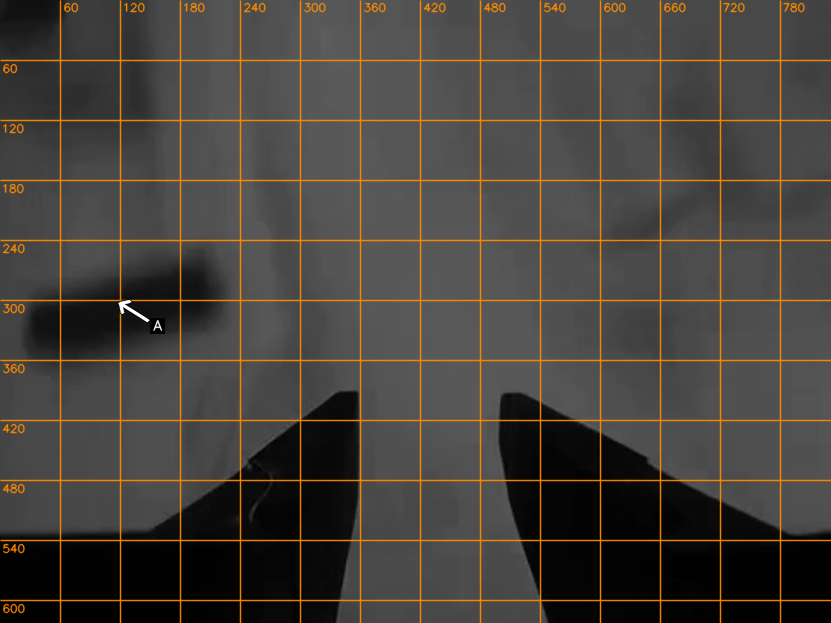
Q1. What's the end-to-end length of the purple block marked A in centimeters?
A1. 9

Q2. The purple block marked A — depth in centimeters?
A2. 25

